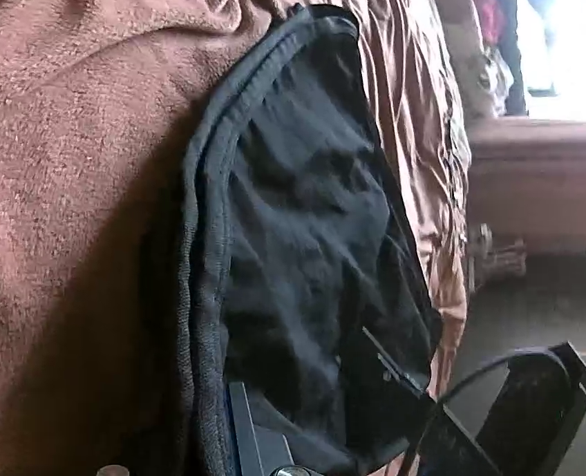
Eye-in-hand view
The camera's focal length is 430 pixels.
Could you estimate how far the spot at (52, 416) is from the camera? Answer: 9.7 centimetres
What's the camera depth reading for the spot at (323, 344)? Answer: 22.4 centimetres
Can you tell how far the spot at (461, 63) is from the camera? Answer: 155.1 centimetres
Need depth of the spot at (495, 129) from the camera. Answer: 161.9 centimetres
If you measured from the camera, how much farther would the spot at (288, 316) be than the spot at (164, 243)? Answer: 6.2 centimetres
